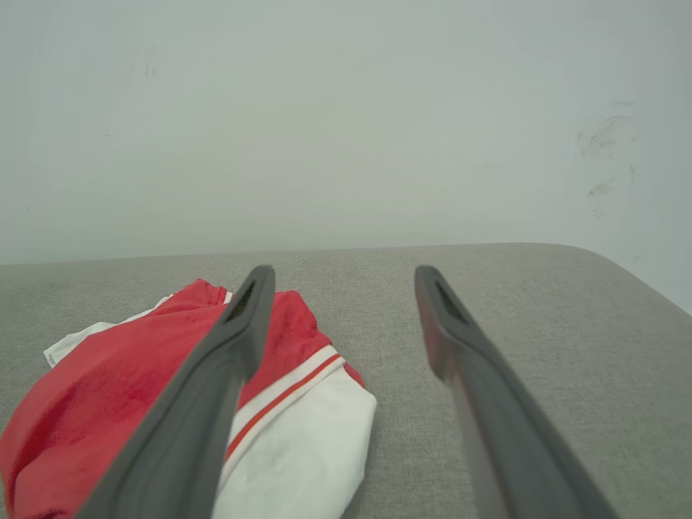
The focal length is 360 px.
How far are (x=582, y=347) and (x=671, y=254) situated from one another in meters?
0.580

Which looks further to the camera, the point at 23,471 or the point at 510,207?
the point at 510,207

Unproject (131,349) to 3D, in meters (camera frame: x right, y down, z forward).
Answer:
(-0.127, 0.053, 0.205)

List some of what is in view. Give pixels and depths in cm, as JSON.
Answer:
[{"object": "garment", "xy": [109, 404], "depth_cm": 18.6}]

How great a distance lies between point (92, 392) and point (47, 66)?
2.082 feet

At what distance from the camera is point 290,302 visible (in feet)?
0.889

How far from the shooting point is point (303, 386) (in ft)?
0.759

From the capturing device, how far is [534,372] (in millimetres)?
275

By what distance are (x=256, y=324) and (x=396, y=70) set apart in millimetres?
564

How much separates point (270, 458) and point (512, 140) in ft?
1.968

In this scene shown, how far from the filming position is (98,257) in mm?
692

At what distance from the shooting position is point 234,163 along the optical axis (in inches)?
23.98

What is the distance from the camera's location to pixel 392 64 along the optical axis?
0.544 meters

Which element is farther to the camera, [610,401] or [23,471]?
[610,401]

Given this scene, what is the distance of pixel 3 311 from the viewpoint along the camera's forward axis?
1.231ft

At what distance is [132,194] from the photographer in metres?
0.636

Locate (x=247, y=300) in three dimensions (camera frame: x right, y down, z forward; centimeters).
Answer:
(-2.7, 1.1, 9.5)

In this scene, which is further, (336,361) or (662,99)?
(662,99)
